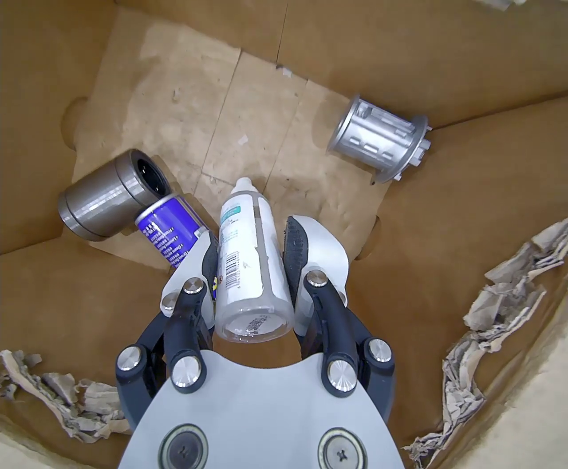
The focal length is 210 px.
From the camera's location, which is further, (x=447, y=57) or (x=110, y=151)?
(x=110, y=151)

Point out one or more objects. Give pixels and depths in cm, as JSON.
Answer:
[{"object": "white squeeze bottle", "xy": [248, 284], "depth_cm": 9.4}, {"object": "blue can", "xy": [171, 224], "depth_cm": 16.5}]

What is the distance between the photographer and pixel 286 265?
106 mm

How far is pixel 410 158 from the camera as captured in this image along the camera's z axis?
0.479 feet

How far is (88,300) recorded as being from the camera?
15.2cm

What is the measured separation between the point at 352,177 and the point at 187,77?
0.557ft

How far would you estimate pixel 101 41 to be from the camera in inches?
6.62

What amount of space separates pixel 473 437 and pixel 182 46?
1.017ft

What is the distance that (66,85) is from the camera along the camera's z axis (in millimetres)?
160

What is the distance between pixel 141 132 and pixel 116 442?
21.2 centimetres

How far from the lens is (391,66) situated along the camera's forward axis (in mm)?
125

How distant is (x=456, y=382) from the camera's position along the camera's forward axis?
8.8cm

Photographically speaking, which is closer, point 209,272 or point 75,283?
point 209,272

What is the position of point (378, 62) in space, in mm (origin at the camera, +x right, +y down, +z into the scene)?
(72, -107, 126)

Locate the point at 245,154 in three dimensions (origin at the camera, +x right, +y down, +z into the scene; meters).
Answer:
(-0.020, -0.070, 0.194)

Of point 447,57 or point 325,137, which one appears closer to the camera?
point 447,57

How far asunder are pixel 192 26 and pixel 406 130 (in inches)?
7.40

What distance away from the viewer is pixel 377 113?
15.1 cm
